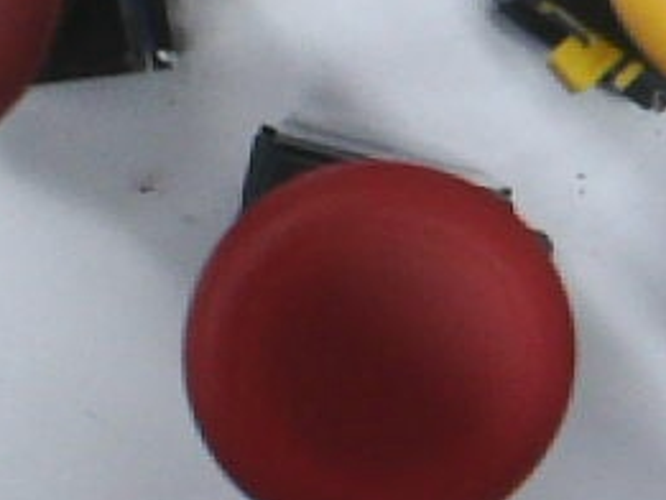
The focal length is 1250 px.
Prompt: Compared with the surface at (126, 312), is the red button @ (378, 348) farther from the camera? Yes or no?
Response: no

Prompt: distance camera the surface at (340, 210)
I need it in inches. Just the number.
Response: 5

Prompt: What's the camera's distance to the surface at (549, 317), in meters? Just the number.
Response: 0.12

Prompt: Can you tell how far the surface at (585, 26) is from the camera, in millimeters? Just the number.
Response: 152

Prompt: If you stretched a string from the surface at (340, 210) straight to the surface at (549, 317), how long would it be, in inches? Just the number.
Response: 1

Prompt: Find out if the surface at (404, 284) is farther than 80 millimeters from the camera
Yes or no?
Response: yes

